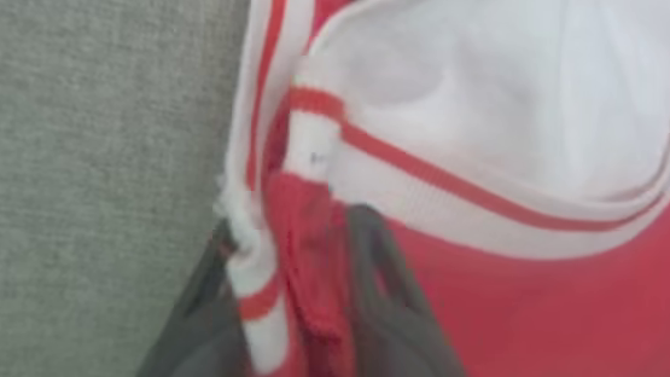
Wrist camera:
Operator: depth from camera for the spot at x=647, y=149
I need it in centimeters.
Robot: 14.3
Operator: Report the depth value at the spot at x=261, y=28. I need it in centimeters.
Robot: 12.1
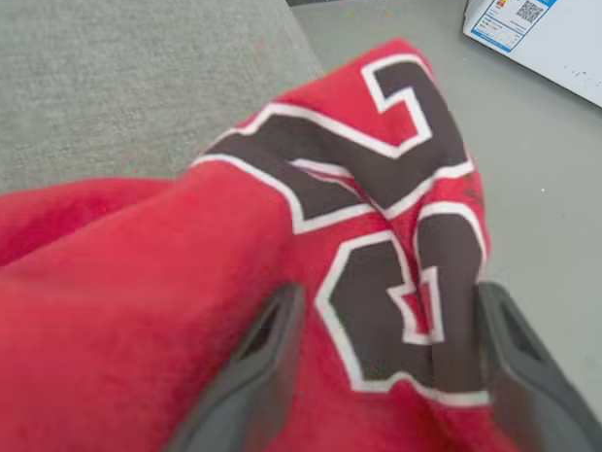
Operator: depth from camera for the spot at x=106, y=152
I need it in centimeters.
Robot: 15.5
Operator: Report the depth value at the spot at x=18, y=129. I need it in centimeters.
Robot: 15.1
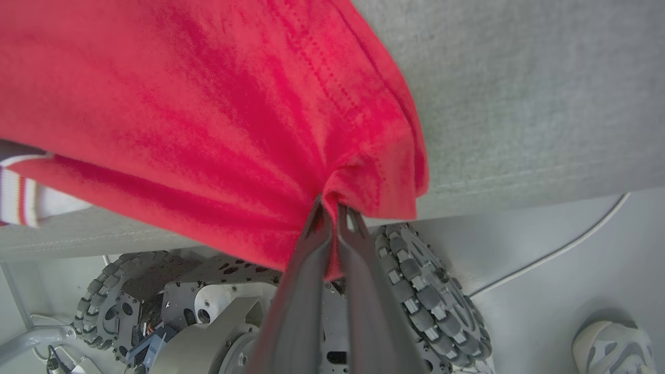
Operator: depth from camera for the spot at x=93, y=331
I need it in centimeters.
Robot: 40.7
Operator: Report the depth value at the spot at x=93, y=317. I need it in centimeters.
Robot: 40.5
